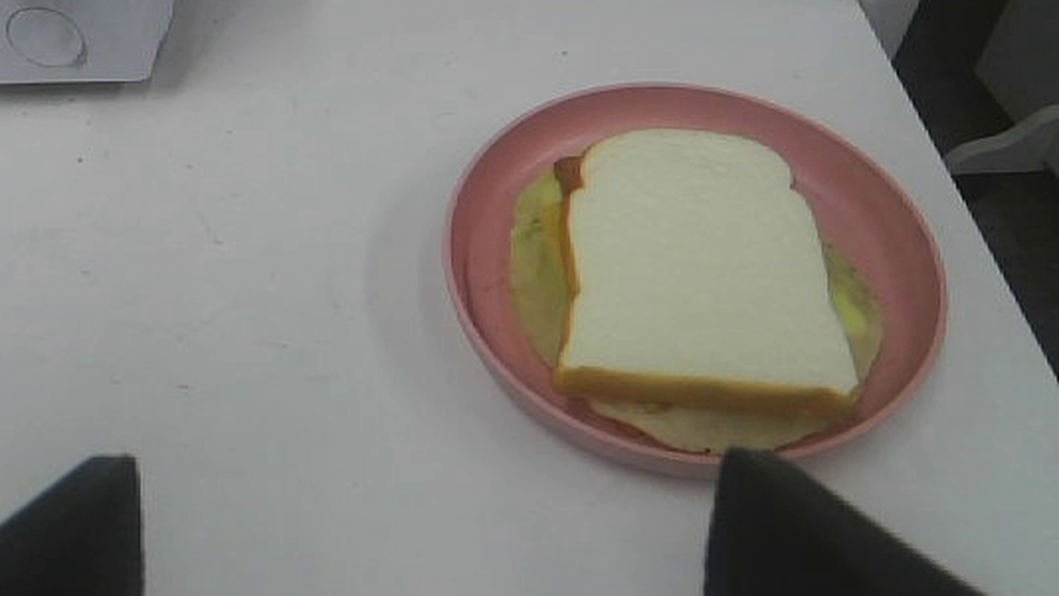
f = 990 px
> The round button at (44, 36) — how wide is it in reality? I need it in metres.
approximately 0.036 metres
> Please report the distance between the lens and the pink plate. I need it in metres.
approximately 0.450 metres
